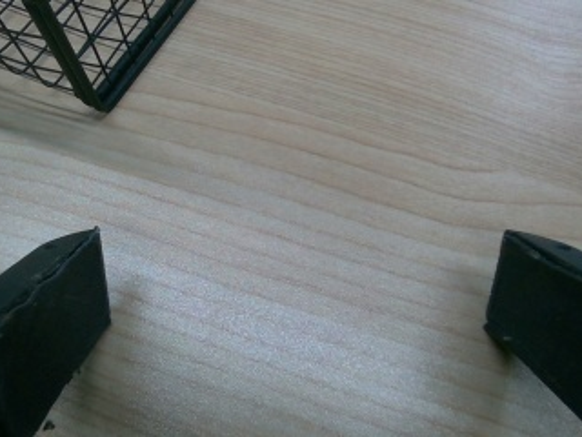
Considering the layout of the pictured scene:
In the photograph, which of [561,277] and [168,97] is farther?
[168,97]

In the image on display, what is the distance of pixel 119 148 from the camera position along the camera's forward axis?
0.377 feet

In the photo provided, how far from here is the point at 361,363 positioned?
92 millimetres

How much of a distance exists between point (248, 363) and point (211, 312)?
15 millimetres

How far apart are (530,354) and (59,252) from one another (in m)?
0.091

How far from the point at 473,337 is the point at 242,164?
74 millimetres

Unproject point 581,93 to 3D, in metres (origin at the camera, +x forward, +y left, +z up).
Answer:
(0.135, -0.094, 0.041)

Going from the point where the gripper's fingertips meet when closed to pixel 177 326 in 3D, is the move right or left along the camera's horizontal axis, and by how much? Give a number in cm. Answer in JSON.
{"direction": "left", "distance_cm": 2.8}

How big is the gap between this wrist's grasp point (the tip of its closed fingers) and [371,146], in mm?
39

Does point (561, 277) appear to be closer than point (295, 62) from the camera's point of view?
Yes

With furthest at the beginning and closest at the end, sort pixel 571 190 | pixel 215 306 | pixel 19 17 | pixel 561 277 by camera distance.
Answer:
pixel 19 17
pixel 571 190
pixel 215 306
pixel 561 277

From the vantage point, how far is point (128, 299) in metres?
0.095

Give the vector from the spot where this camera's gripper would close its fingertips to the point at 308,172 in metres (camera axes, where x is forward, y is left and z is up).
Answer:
(0.002, -0.004, 0.022)

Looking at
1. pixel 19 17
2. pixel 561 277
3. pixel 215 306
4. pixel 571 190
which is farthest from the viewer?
pixel 19 17

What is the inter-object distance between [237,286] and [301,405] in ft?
0.101

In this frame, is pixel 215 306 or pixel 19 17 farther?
pixel 19 17

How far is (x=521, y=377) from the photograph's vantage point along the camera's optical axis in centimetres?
9.3

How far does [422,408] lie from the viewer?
8.8cm

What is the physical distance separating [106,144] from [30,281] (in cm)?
6.6

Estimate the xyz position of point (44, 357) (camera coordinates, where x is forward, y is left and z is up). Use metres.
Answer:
(0.061, 0.040, -0.023)

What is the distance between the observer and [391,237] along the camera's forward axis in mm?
107

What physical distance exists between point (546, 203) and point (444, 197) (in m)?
0.028

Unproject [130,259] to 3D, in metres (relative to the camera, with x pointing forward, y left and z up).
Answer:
(0.099, 0.042, -0.011)

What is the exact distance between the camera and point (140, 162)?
0.370 feet

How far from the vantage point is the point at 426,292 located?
0.330 feet

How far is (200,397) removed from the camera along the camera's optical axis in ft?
0.281

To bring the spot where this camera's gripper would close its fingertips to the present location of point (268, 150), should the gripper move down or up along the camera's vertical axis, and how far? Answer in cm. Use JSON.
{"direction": "up", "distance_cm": 2.9}
